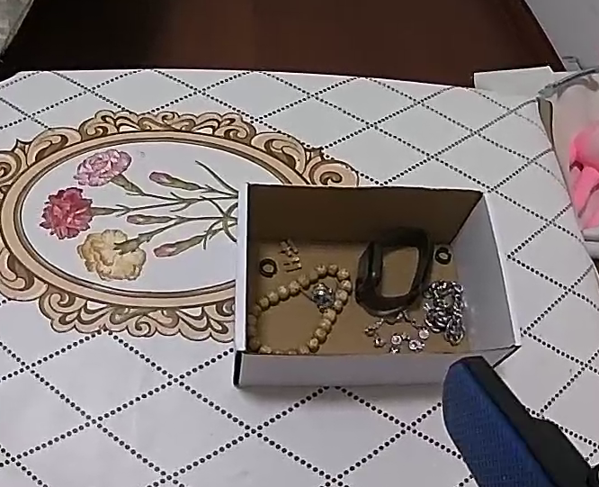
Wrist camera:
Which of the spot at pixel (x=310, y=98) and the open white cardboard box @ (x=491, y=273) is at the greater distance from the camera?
the spot at pixel (x=310, y=98)
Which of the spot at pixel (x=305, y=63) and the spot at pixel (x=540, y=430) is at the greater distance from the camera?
the spot at pixel (x=305, y=63)
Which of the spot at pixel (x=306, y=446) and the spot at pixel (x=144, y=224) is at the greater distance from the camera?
the spot at pixel (x=144, y=224)
